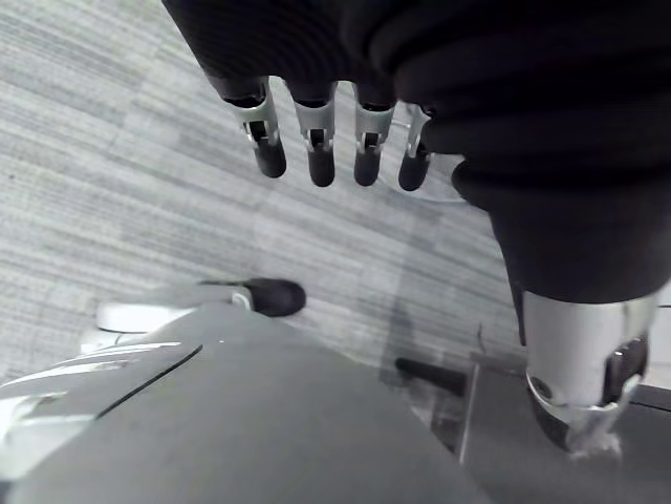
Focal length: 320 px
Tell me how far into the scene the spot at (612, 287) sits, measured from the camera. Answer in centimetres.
roughly 7.1cm
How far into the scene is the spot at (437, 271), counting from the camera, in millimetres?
roughly 752mm
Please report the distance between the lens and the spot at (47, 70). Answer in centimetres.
roughly 50.8cm
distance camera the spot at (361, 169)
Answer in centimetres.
roughly 19.1cm
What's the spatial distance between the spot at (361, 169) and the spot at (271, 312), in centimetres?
roughly 42.9cm
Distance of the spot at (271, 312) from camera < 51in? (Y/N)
Y
